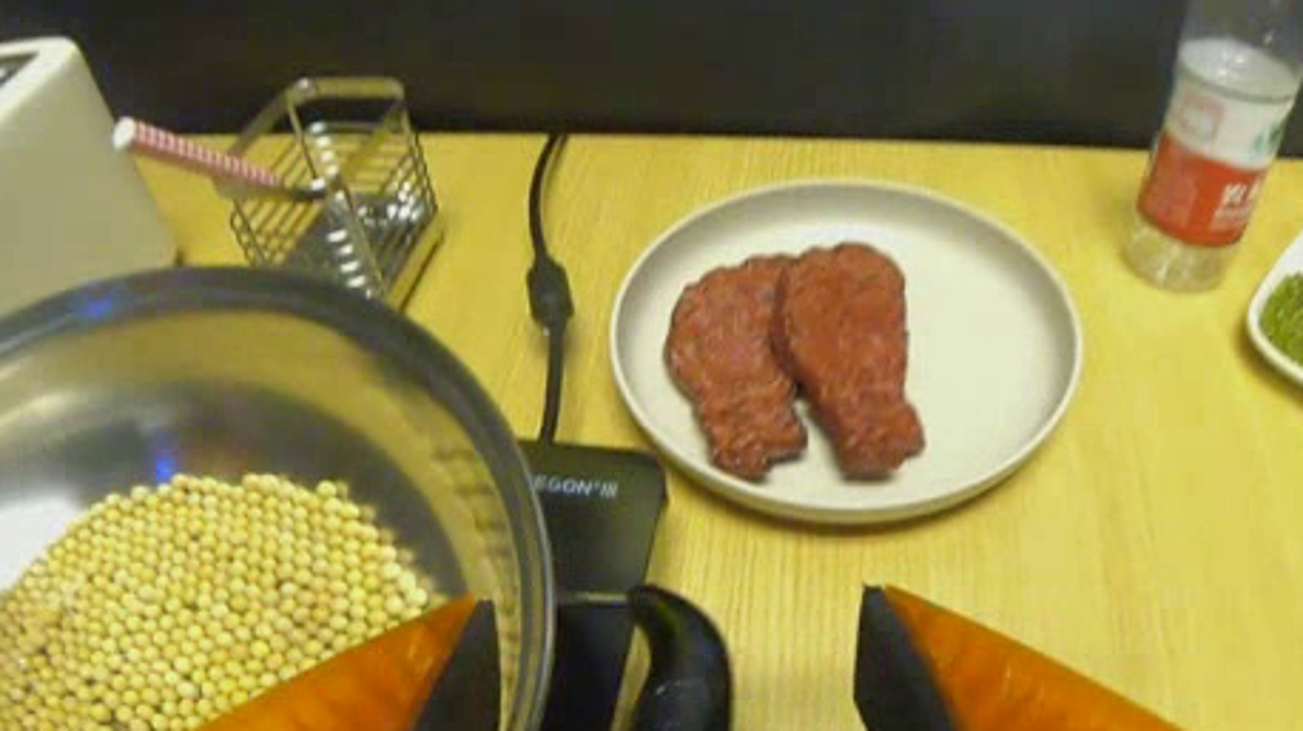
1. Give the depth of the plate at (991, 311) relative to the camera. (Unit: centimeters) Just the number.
41.3
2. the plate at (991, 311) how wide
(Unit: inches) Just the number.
8.2
